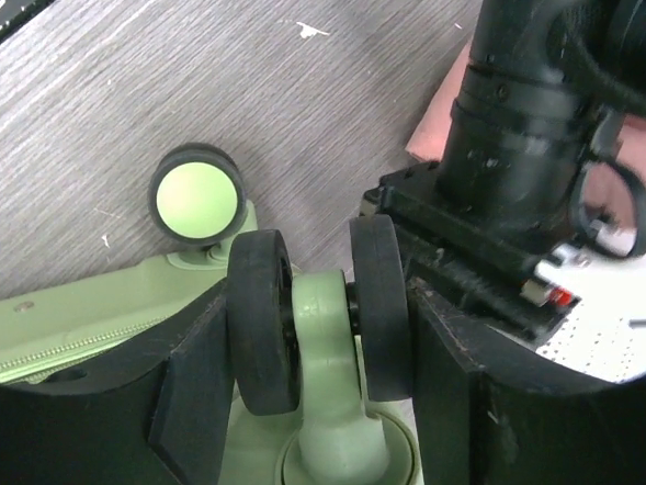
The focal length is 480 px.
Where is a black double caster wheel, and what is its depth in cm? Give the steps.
Position in the image: (196, 196)
Opposite edges: (148, 195), (246, 195)
Size in the image = 246 - 148 = 98 px
True size ≈ 5.4 cm
Depth = focal length × true size / size in the image = 480 × 5.4 / 98 = 26.4 cm
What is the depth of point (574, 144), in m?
0.174
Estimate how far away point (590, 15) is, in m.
0.150
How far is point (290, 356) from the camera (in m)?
0.123
